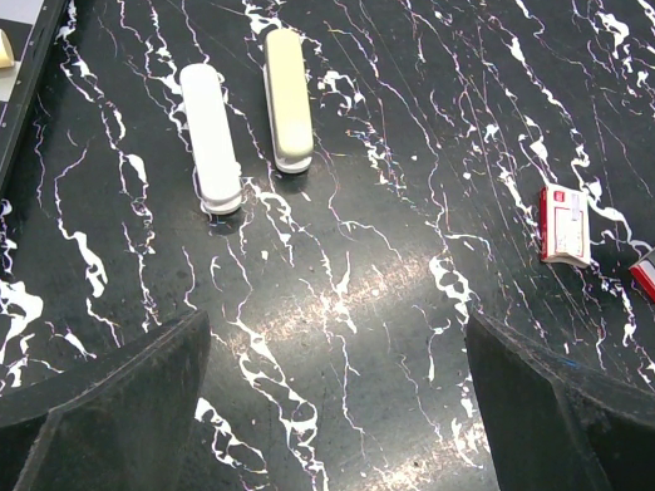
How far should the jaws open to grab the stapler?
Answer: Approximately 2.8 cm.
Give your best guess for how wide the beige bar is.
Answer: Something like 3.1 cm.
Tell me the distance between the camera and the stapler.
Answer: It's roughly 35.2 cm from the lens.
